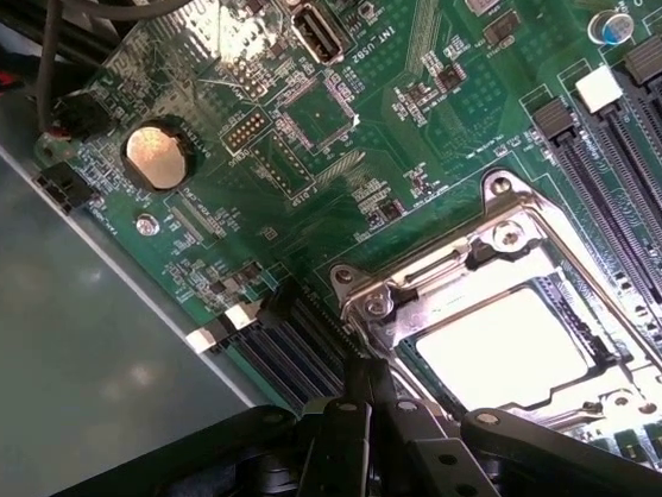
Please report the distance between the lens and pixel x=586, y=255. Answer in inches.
5.2in
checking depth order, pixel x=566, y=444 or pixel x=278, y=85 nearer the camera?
pixel x=566, y=444
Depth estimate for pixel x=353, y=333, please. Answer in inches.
6.4in
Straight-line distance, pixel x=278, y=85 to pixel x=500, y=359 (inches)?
4.2in
